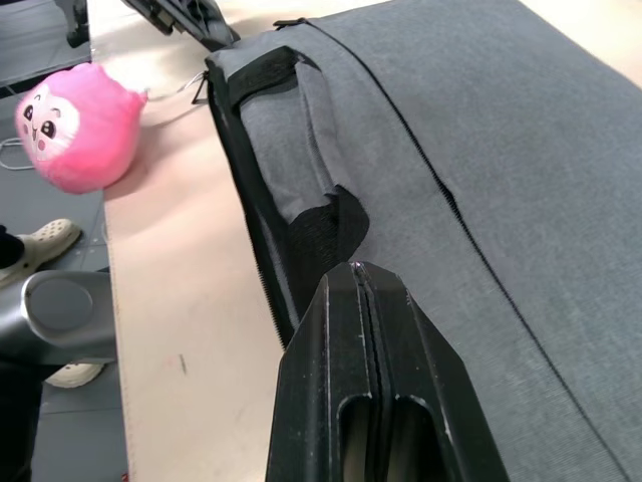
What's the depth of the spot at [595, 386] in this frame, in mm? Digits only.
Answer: 124
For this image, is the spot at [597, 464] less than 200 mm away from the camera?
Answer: Yes
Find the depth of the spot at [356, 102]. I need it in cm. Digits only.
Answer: 20.3
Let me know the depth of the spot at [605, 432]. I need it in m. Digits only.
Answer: 0.117
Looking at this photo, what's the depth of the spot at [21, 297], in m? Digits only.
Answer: 0.349
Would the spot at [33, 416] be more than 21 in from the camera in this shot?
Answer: No
